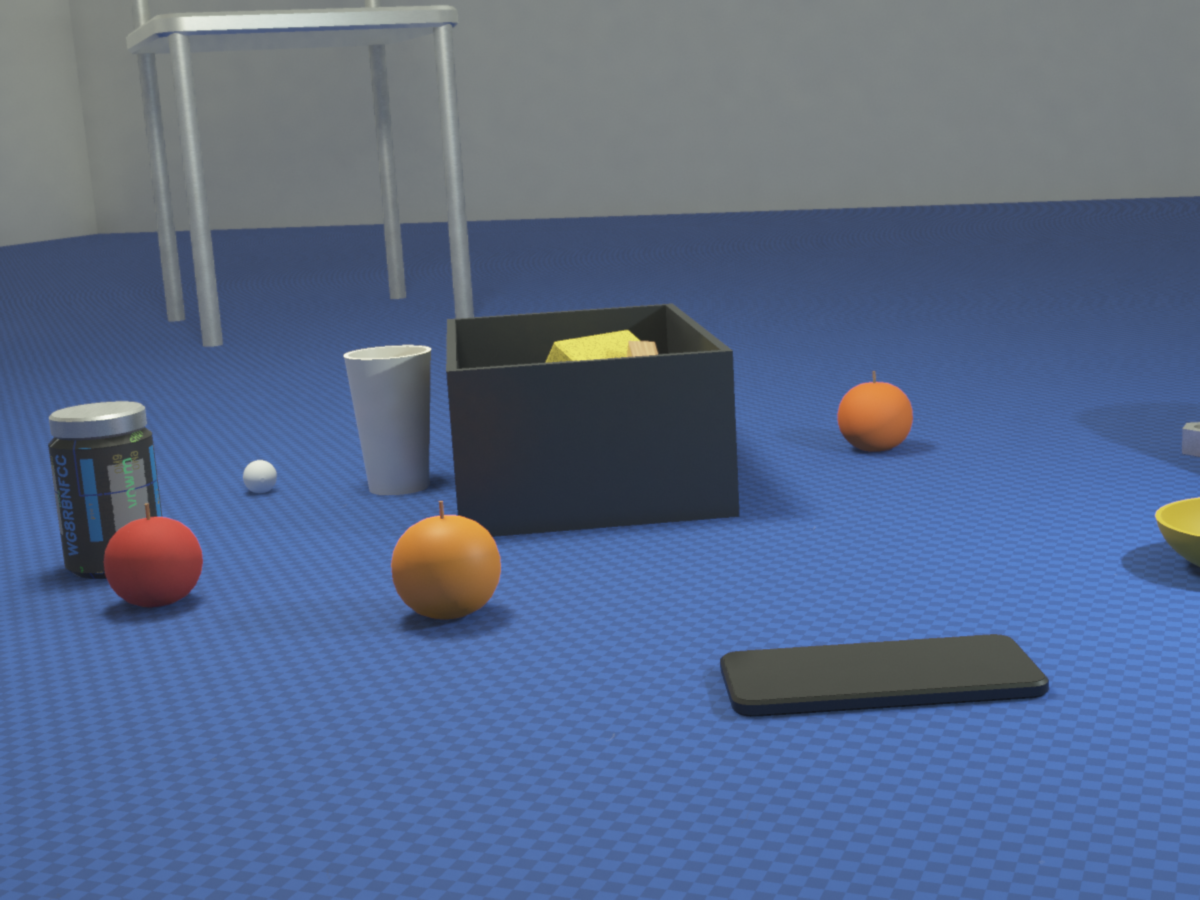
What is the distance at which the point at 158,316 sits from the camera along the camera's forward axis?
2.628m

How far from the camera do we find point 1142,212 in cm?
358.9

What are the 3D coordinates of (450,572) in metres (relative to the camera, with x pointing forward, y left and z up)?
(0.878, 0.085, -0.070)

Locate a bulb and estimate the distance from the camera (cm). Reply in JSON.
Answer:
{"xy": [260, 476], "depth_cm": 124.7}

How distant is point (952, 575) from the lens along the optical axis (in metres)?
0.934

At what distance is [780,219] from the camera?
13.353ft

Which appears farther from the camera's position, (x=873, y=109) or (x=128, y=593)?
(x=873, y=109)

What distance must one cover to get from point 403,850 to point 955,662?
0.987 feet

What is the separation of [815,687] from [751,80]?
3845mm

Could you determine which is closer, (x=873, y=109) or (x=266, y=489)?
(x=266, y=489)

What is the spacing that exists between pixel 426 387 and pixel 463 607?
1.205 ft

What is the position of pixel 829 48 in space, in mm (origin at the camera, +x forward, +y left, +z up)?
(4290, -640, 1120)

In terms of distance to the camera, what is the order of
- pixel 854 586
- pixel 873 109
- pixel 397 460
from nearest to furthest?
pixel 854 586 < pixel 397 460 < pixel 873 109

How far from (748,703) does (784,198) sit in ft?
12.535

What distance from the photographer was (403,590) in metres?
0.891

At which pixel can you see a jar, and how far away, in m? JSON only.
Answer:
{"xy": [100, 478], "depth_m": 1.018}

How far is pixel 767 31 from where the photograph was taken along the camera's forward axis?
434.5cm

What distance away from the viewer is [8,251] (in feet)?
15.333

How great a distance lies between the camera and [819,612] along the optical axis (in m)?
0.880
